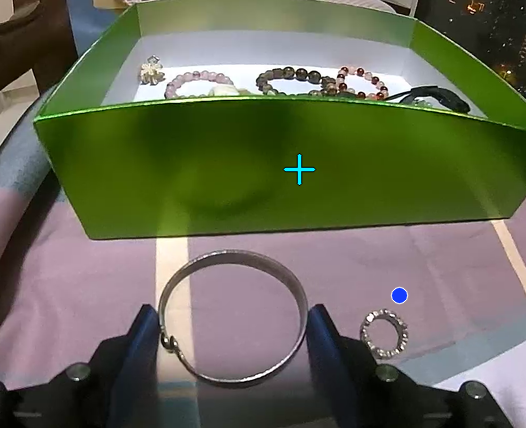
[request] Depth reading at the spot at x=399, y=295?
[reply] approx. 14.1cm
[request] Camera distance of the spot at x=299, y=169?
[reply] approx. 12.7cm
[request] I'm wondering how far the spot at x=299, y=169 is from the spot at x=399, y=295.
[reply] approx. 7.7cm
